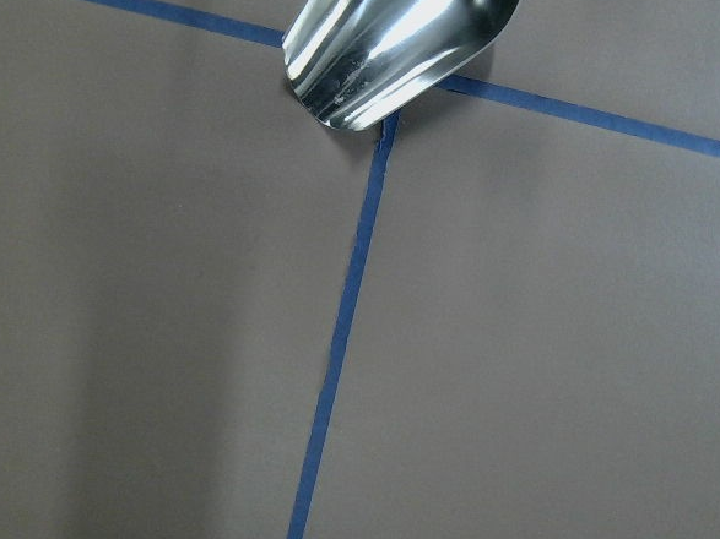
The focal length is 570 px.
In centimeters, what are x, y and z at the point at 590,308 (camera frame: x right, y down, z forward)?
(14.8, 2.5, 36.4)

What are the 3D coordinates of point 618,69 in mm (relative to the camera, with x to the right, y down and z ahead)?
(162, -126, 352)

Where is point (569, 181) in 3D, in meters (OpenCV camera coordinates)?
(0.132, -0.055, 0.356)

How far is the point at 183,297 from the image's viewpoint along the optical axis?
34.9 cm

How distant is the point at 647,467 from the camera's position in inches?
14.73

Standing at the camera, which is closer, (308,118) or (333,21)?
(333,21)

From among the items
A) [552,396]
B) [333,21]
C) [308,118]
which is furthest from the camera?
[552,396]

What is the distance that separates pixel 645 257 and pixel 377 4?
229 millimetres

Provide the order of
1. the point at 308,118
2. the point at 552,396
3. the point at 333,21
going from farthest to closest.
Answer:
the point at 552,396, the point at 308,118, the point at 333,21

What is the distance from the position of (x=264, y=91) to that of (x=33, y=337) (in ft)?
0.67

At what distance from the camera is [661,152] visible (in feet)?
1.17

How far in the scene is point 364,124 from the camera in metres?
0.33

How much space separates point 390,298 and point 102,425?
0.640 ft

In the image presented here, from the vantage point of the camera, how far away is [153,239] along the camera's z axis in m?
0.34

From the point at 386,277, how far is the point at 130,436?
18.8 cm

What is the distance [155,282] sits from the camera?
1.140 feet

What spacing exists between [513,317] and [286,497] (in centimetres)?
18.4

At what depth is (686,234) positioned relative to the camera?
36.3 centimetres

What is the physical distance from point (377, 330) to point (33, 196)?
222 mm

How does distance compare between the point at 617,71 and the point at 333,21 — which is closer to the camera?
the point at 333,21

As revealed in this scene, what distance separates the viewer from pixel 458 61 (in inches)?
12.41

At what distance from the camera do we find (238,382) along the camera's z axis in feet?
1.17
